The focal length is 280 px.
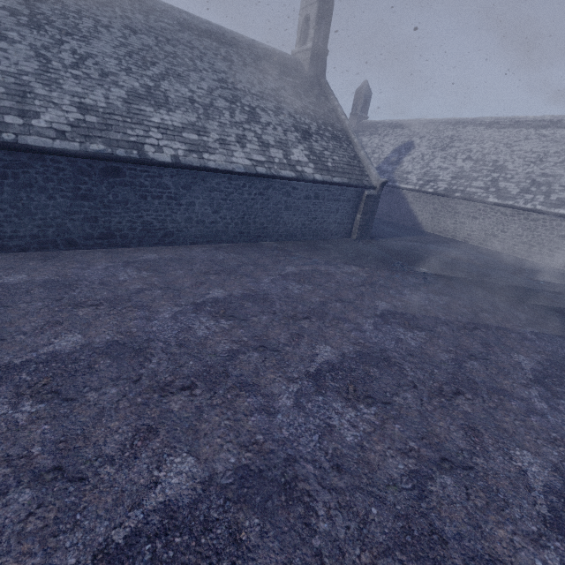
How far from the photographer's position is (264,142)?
39.4 ft

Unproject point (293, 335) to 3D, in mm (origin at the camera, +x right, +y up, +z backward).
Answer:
(239, -1137, -6113)

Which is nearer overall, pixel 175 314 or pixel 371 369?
pixel 371 369

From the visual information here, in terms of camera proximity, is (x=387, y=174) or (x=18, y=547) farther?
(x=387, y=174)

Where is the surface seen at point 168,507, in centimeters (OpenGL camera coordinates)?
(-117, -229, -288)

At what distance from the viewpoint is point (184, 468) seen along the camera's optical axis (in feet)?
10.7

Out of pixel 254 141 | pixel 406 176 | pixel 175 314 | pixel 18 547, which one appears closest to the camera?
pixel 18 547

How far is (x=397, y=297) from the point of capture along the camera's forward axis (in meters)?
8.84

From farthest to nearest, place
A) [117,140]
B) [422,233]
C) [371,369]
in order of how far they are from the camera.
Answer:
[422,233]
[117,140]
[371,369]

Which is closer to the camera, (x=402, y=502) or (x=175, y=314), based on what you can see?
(x=402, y=502)

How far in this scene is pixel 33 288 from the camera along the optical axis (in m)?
6.42

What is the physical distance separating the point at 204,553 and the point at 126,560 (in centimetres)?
66

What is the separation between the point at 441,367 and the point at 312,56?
59.9ft

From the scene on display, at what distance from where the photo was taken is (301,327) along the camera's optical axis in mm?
6457

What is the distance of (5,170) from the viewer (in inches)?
287

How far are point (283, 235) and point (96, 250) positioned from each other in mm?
7412

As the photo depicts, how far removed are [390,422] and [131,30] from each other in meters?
15.4

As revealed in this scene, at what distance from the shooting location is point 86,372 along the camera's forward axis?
437cm

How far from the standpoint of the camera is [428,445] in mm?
3998

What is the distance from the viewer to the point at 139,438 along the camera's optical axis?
3514 millimetres

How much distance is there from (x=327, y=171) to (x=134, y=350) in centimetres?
1176

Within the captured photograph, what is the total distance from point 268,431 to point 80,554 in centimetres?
213

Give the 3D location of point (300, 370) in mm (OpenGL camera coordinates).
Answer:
(326, -1583, -5090)
